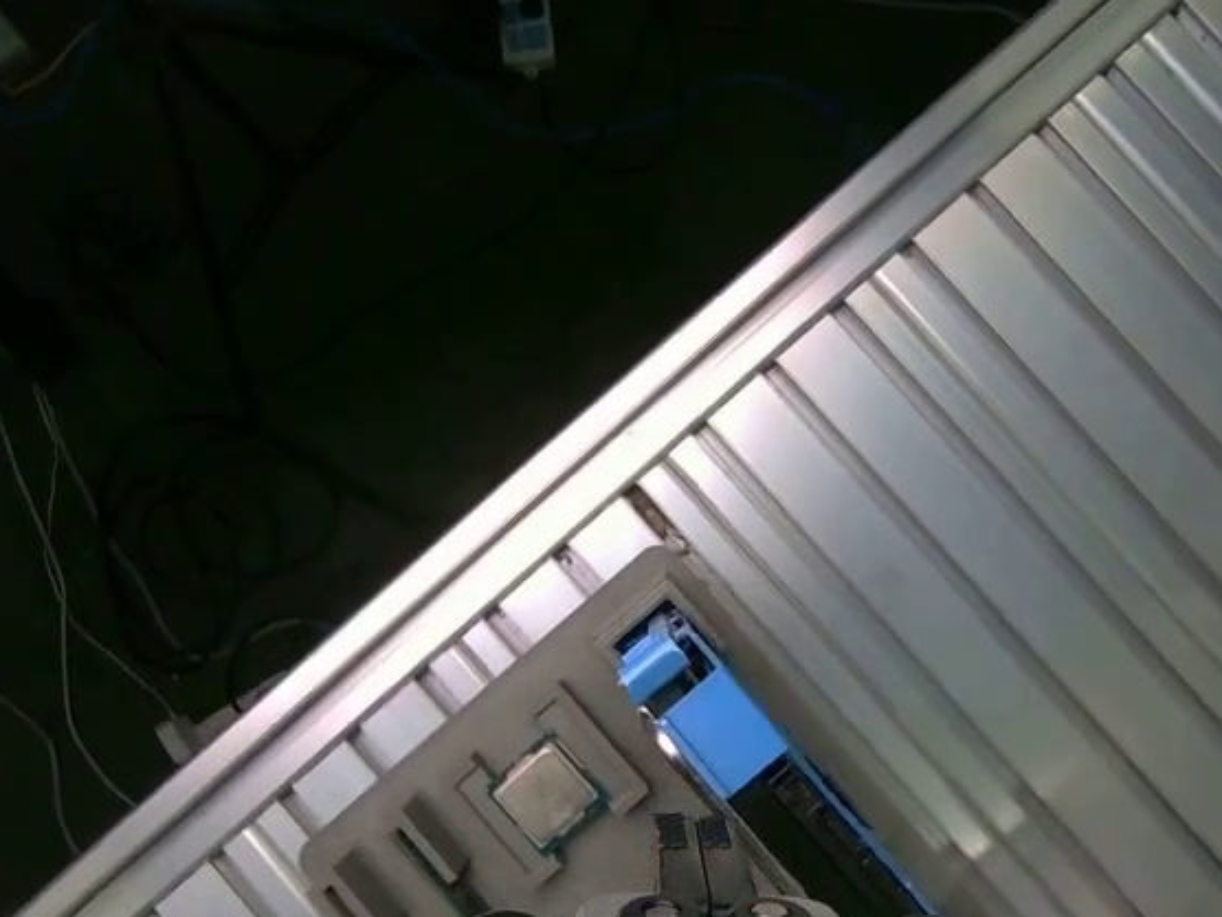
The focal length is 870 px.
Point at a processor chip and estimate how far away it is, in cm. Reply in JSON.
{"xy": [543, 794], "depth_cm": 35.2}
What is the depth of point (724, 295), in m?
0.38
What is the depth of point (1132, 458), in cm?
37.1
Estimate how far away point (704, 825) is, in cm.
15.2
